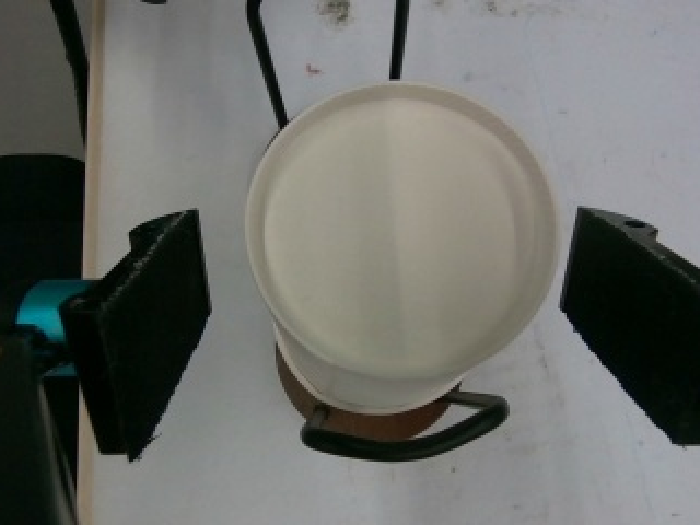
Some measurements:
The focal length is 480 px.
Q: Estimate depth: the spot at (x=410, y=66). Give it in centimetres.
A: 32.7 cm or so.
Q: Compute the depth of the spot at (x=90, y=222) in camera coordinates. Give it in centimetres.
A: Its depth is about 29.7 cm.
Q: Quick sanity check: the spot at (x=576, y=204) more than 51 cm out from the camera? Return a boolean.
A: false
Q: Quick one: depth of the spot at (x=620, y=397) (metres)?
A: About 0.268 m.
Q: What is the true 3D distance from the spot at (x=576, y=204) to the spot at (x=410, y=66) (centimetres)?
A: Approximately 14.4 cm.
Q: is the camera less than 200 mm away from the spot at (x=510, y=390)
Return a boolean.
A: false
